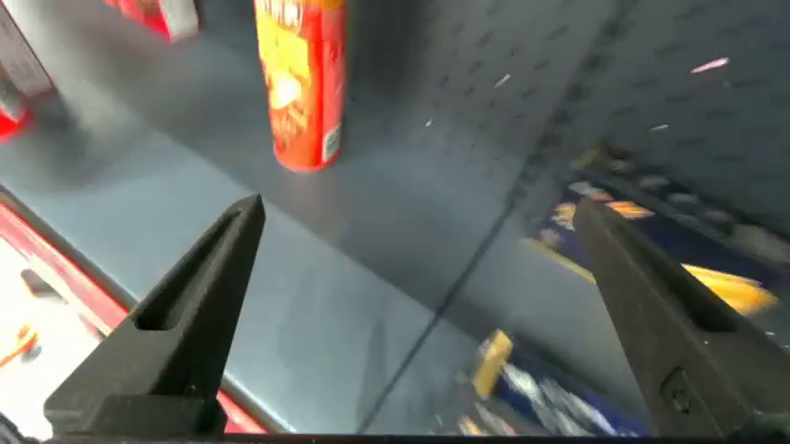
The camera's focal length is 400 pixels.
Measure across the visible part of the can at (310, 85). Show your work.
Real span ≈ 6.5 cm
Endpoints: (266, 85), (343, 85)
Apparent span = 343 - 266 = 77 px
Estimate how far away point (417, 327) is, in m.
0.32
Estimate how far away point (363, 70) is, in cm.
40.7
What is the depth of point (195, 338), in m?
0.08
